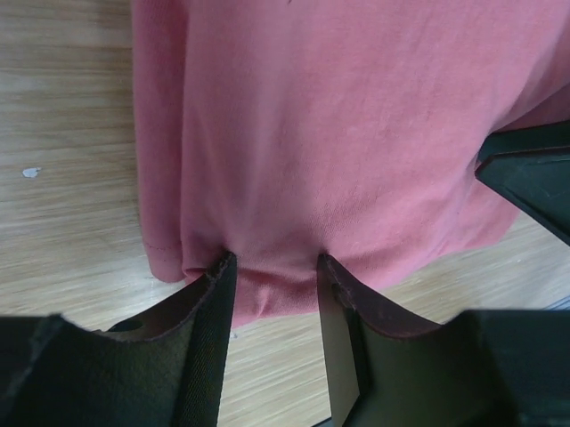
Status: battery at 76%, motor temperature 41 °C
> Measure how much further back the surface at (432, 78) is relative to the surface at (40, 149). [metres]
0.030 m.
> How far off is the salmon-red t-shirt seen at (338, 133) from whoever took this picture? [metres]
0.129 m.
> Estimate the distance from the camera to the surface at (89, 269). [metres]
0.135 m.
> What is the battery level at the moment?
76%
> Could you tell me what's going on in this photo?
Black gripper fingers are at a piece of folded pink fabric lying on a light wooden surface, with another dark gripper part reaching in from the right.
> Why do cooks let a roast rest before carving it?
Resting helps the meat hold on to its juices when it is sliced.
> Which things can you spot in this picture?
I can see a pink piece of fabric, a light wooden surface, and black gripper fingers.
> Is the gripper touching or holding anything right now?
The pink fabric
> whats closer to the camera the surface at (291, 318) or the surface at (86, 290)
The surface at (86, 290).
